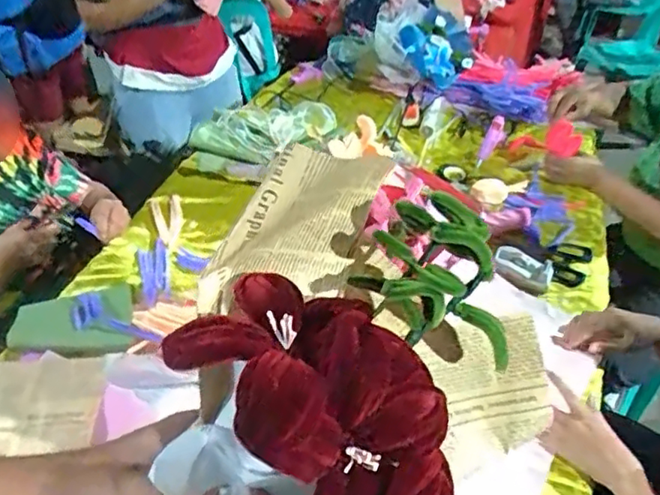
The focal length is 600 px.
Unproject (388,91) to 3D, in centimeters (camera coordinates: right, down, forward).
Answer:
(15.3, -40.4, 154.5)

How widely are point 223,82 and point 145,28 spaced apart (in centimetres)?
48.4

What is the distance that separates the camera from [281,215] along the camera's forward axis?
0.356m

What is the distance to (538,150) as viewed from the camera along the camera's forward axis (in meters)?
1.360

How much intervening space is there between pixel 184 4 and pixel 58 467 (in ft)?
4.465

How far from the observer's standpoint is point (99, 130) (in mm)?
2312

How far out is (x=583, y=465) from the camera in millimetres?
778

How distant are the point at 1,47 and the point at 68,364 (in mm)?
1642

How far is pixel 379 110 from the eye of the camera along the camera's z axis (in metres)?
1.589

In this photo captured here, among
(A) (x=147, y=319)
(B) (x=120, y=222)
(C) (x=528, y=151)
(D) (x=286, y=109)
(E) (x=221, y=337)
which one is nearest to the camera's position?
(E) (x=221, y=337)

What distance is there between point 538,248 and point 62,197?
1.025m

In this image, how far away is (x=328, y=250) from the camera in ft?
1.344

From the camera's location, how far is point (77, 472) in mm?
387

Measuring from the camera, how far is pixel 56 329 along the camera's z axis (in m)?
0.979

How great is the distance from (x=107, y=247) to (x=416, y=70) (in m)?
0.884

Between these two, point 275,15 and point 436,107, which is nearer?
point 436,107

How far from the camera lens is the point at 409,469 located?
0.311 metres

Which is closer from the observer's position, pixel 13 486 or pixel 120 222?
pixel 13 486

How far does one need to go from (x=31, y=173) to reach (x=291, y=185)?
1.181 m

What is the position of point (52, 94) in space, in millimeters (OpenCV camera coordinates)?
(-980, -538, 2100)

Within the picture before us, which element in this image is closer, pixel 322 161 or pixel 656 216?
pixel 322 161

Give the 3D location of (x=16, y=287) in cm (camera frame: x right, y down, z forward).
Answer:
(-66.0, 8.5, 125.6)

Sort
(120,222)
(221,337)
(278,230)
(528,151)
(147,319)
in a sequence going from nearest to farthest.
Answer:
(221,337), (278,230), (147,319), (120,222), (528,151)
